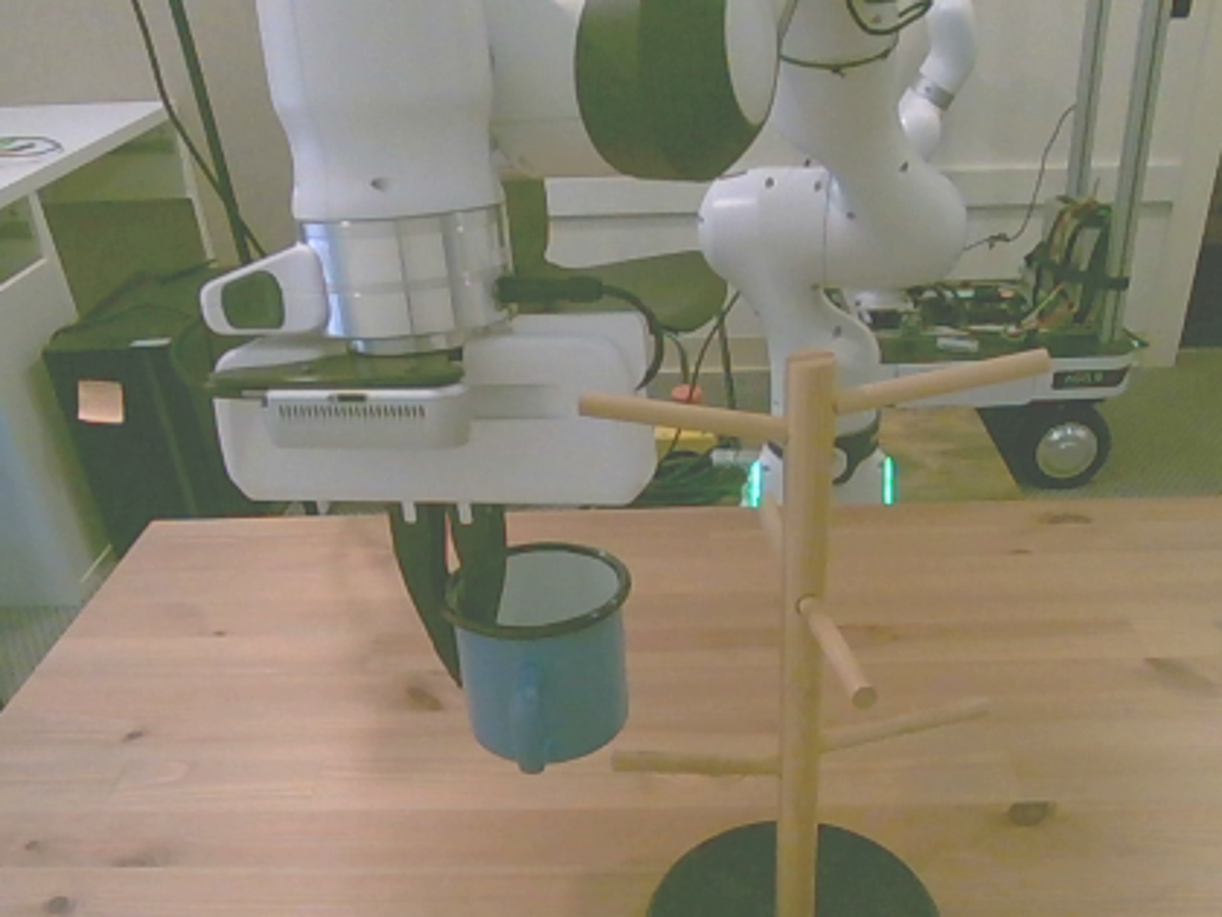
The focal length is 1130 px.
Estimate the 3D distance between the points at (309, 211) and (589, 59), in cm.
12.6
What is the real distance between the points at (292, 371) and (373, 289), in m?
0.07
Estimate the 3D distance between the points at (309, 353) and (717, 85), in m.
0.20
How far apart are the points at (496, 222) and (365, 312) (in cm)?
6.6
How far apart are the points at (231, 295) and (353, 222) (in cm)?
7.4
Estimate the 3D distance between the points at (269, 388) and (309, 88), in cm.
13.8
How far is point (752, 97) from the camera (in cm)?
46.3
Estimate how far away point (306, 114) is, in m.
0.43
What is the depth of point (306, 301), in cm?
45.9
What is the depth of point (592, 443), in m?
0.48
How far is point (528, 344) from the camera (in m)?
0.47
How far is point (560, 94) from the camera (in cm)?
46.3
